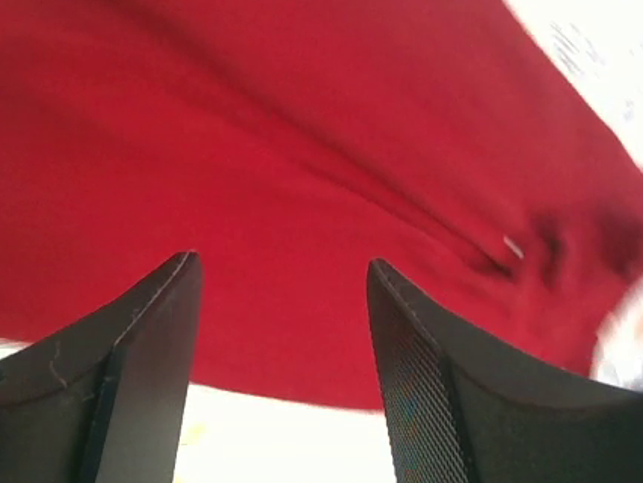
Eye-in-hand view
Prompt: fingertips to the red cloth @ (x=112, y=49) under 2.2 inches?
Response: No.

